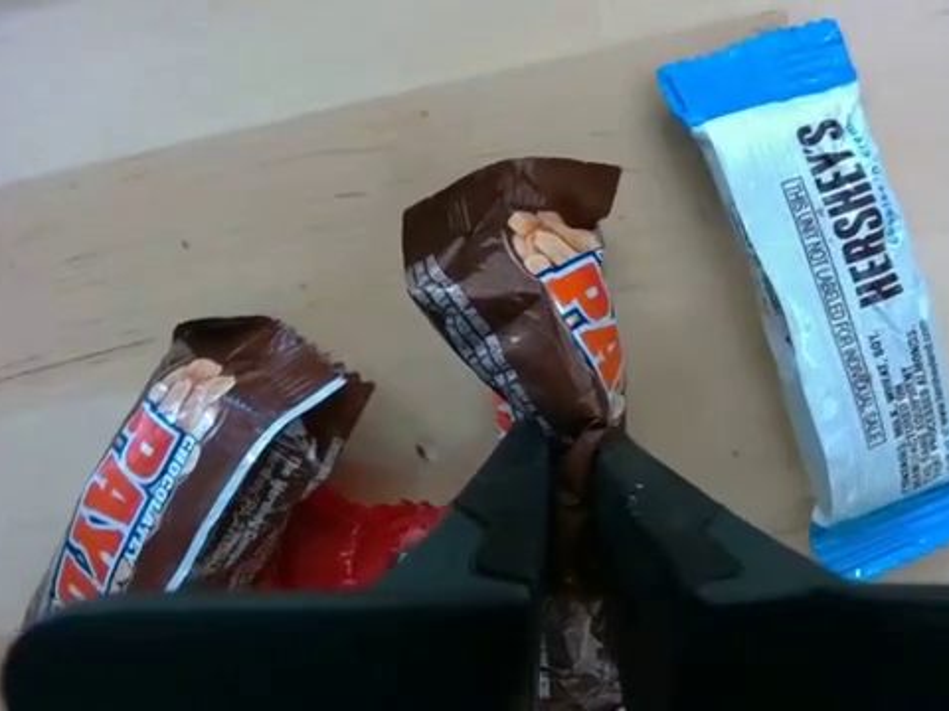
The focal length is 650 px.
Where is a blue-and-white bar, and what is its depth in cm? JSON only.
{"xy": [837, 297], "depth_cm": 10.2}
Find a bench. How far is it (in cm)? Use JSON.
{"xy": [127, 257], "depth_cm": 12.2}
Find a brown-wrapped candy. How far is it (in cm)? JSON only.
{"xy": [528, 315], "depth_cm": 9.4}
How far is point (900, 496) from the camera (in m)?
0.107
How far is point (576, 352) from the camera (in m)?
0.096
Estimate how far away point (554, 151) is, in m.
0.115
